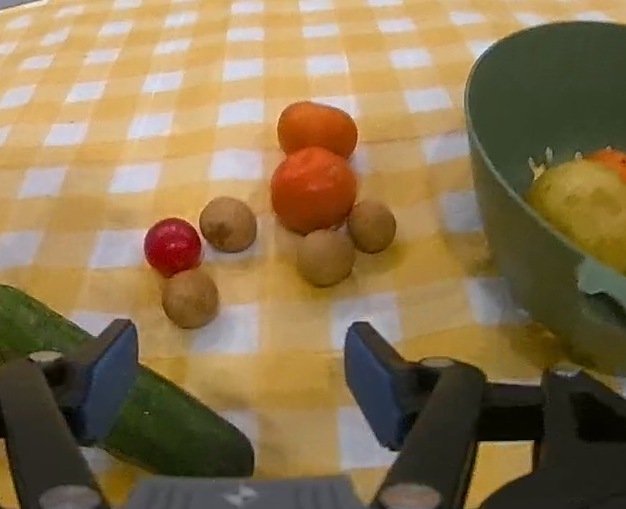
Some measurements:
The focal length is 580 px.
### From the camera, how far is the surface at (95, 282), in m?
0.287 metres

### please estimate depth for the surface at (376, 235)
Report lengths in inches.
11.0 inches

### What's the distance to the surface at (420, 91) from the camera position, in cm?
38.1 centimetres

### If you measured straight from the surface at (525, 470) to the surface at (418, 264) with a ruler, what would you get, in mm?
112 millimetres

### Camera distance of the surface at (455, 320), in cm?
25.4 centimetres

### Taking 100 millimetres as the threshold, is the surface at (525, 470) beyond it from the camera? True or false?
True

